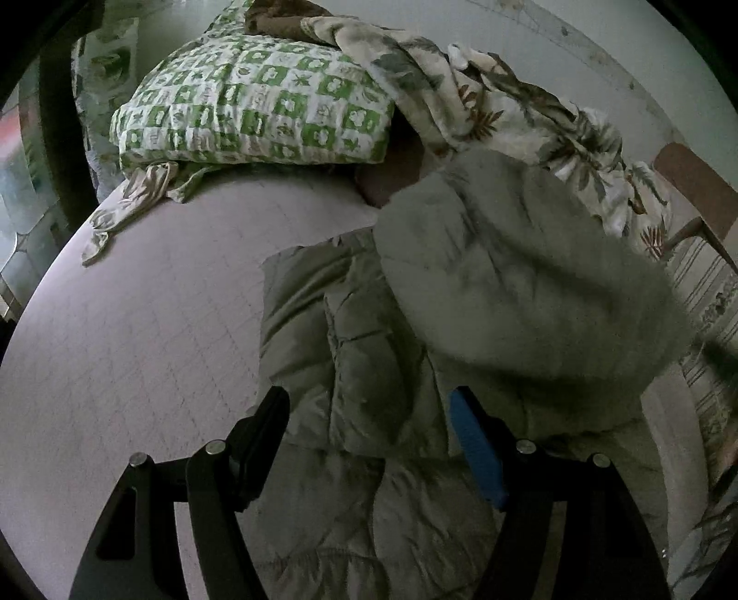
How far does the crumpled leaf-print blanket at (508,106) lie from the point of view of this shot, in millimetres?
376 mm
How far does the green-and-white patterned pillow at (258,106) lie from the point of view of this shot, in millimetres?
279 mm
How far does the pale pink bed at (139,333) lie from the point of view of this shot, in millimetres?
223 mm
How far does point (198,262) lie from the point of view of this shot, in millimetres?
292 mm
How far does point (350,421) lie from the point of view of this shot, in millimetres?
169 mm
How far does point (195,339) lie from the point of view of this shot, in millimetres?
236 mm
